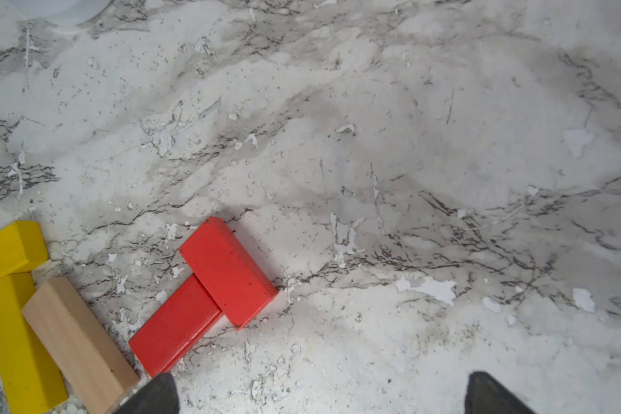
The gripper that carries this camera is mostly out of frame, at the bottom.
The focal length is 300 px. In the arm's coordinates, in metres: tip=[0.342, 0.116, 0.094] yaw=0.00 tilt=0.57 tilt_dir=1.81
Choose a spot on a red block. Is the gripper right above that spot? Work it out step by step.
Red block: pixel (223, 265)
Spot straight below the gripper: (336, 325)
Offset right in the image ≈ -0.067 m
Offset up in the image ≈ 0.033 m
Image right, in the arm's axes = (cos(yaw), sin(yaw)) = (cos(0.00), sin(0.00)) = (1.000, 0.000)
Image up, in the arm's axes = (-sin(yaw), cos(yaw)) = (0.000, 1.000)
Move = offset right * image right + offset up * image up = -0.067 * (1.000, 0.000) + 0.033 * (0.000, 1.000) = (-0.067, 0.033) m
Target = tip + move = (0.342, 0.116) + (-0.067, 0.033) = (0.275, 0.149) m
Length of the move = sqrt((-0.067)^2 + 0.033^2) = 0.075 m
Lined up (within 0.02 m)? 0.075 >= 0.02, so no
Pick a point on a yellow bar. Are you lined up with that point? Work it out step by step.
Yellow bar: pixel (30, 373)
Spot straight below the gripper: (336, 325)
Offset right in the image ≈ -0.206 m
Offset up in the image ≈ -0.037 m
Image right, in the arm's axes = (cos(yaw), sin(yaw)) = (cos(0.00), sin(0.00)) = (1.000, 0.000)
Image up, in the arm's axes = (-sin(yaw), cos(yaw)) = (0.000, 1.000)
Move = offset right * image right + offset up * image up = -0.206 * (1.000, 0.000) + (-0.037) * (0.000, 1.000) = (-0.206, -0.037) m
Target = tip + move = (0.342, 0.116) + (-0.206, -0.037) = (0.136, 0.079) m
Length of the move = sqrt((-0.206)^2 + (-0.037)^2) = 0.209 m
Lined up (within 0.02 m)? 0.209 >= 0.02, so no
